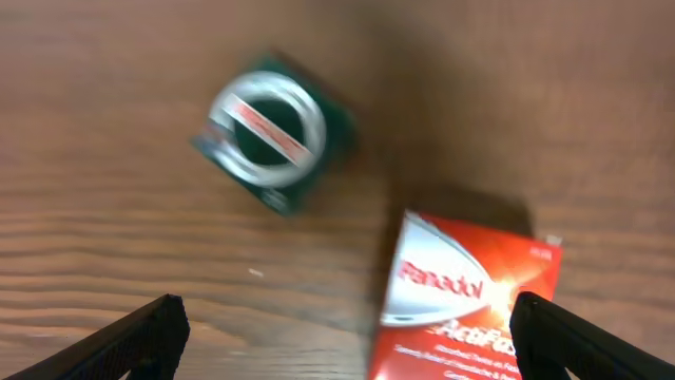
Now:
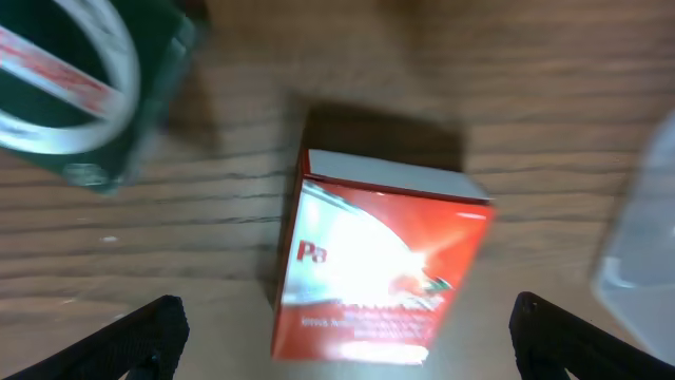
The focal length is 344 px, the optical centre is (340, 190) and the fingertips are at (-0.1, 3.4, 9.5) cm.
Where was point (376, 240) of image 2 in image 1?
[462, 267]
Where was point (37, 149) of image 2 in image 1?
[252, 181]
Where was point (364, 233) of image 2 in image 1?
[453, 260]
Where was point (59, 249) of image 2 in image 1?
[219, 277]
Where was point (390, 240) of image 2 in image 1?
[475, 269]
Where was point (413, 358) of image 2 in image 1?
out of view
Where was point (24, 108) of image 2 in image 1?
[253, 153]
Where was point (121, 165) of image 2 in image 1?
[296, 196]
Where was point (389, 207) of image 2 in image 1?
[473, 238]
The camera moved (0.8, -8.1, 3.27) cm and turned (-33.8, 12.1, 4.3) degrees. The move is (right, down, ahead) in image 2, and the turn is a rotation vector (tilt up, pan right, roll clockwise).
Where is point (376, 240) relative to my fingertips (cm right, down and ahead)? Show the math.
In image 1: (462, 267)
Lens distortion: small
With the camera's turn undone = (462, 267) rotated by (33.8, -12.1, -4.3) degrees = (385, 51)
Shift in y = 51 - 240 = -189 px
Pixels from centre = 51 - 190 = -139 px
Depth = (focal length * move down - pixels from centre * move ahead) / shift = (344 * (-8.1) - (-139) * 3.27) / (-189) = (-2786.4 - (-454.53)) / (-189) = -2331.87 / (-189) = 12.3 cm
Right of the camera = (x - centre x) * depth / focal length = (376 - 340) * 12.3 / 344 = 1.3 cm
Down from the camera = (y - centre y) * depth / focal length = (240 - 190) * 12.3 / 344 = 1.8 cm
Offset = (right, down, depth) - fingertips = (1.3, 1.8, 12.3) - (-0.1, 3.4, 9.5) = (1.4, -1.6, 2.8) cm
If I closed now, would that point be between the fingertips? no
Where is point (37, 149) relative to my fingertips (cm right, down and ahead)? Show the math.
In image 1: (252, 181)
Lens distortion: small
With the camera's turn undone = (252, 181) rotated by (33.8, -12.1, -4.3) degrees = (125, -54)
Shift in y = -54 - 149 = -203 px
Pixels from centre = -54 - 190 = -244 px
Depth = (focal length * move down - pixels from centre * move ahead) / shift = (344 * (-8.1) - (-244) * 3.27) / (-203) = (-2786.4 - (-797.88)) / (-203) = -1988.52 / (-203) = 9.8 cm
Right of the camera ≈ -8.8 cm
Down from the camera ≈ -1.2 cm
Offset = (right, down, depth) - fingertips = (-8.8, -1.2, 9.8) - (-0.1, 3.4, 9.5) = (-8.7, -4.6, 0.3) cm
If I closed now, would that point be between the fingertips? no
